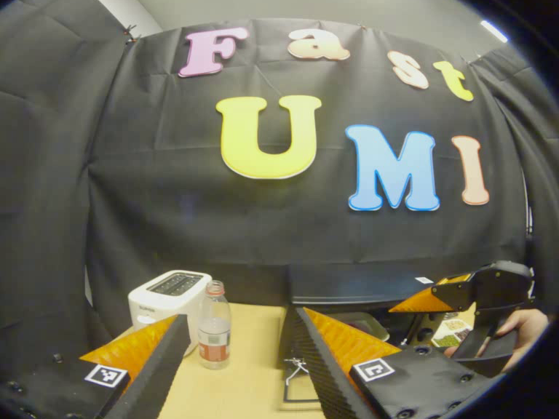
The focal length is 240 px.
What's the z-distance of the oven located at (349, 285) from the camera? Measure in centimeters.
about 43.9cm
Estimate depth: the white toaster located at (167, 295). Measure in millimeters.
about 405mm
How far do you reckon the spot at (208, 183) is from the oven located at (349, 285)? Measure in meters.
about 0.536m
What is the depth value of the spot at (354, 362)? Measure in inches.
about 3.1in
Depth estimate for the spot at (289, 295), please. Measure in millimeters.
about 406mm
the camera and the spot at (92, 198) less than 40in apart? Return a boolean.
true
